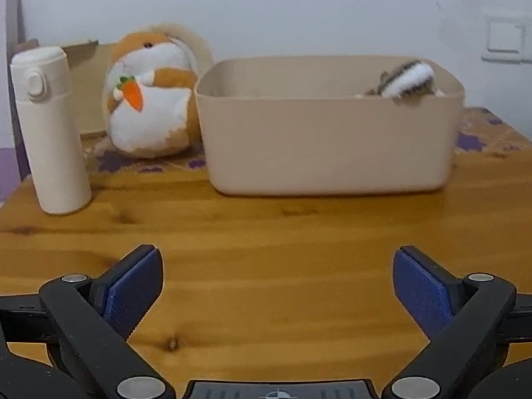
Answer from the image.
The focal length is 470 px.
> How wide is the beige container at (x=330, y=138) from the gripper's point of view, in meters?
Roughly 0.277 m.
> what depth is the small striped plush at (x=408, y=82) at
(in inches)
Estimated at 17.2 in.
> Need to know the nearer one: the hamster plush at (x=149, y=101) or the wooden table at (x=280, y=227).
It looks like the wooden table is nearer.
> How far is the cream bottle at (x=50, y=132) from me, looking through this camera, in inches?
Depth: 17.7 in.
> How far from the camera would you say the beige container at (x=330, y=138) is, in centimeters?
That's 47.2 cm.
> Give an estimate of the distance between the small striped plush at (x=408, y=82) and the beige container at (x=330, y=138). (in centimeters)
It comes to 9.7 cm.
